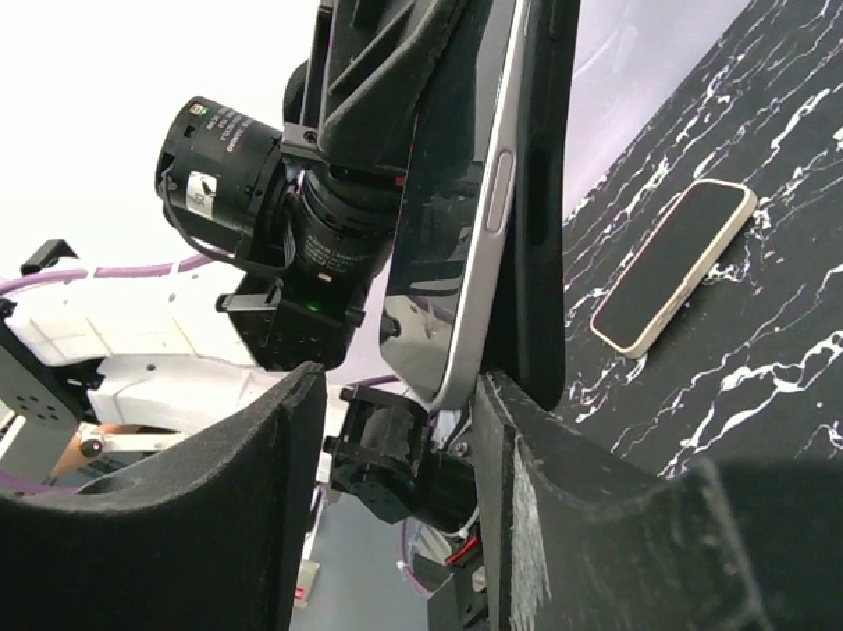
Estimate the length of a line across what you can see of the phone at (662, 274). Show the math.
True size ≈ 15.2 cm
Endpoints: (610, 343), (732, 183)
Size in the image = √((732 − 610)² + (343 − 183)²) = 201 px
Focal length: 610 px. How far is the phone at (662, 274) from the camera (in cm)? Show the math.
Depth = focal length × true size ÷ size in the image = 610 × 15.2 ÷ 201 = 46.1 cm
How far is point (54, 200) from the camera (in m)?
0.679
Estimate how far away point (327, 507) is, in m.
0.847
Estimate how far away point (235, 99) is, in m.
0.638
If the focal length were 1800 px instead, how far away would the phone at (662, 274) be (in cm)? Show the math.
Depth = focal length × true size ÷ size in the image = 1800 × 15.2 ÷ 201 = 136.1 cm
